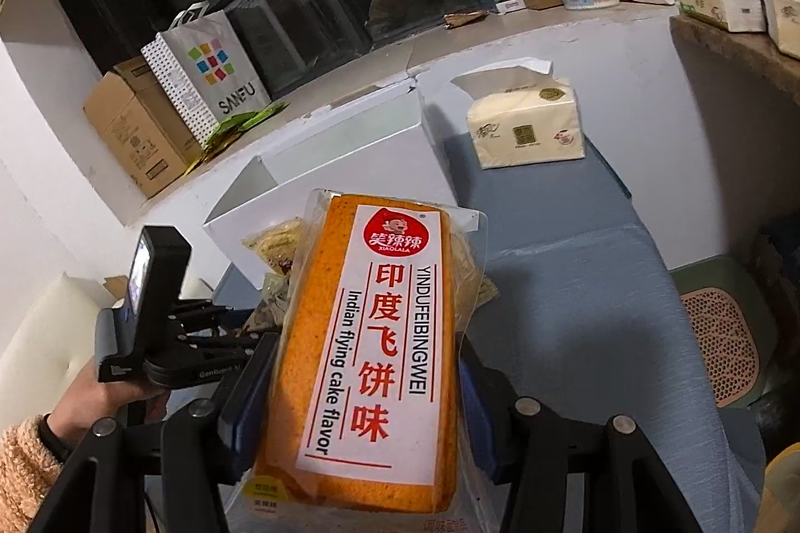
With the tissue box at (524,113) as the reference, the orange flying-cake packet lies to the left in the picture.
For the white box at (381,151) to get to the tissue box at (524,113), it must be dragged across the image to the right.
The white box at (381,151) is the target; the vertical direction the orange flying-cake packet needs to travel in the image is up.
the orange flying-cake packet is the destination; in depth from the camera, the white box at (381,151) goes closer
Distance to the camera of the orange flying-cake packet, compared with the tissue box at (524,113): closer.
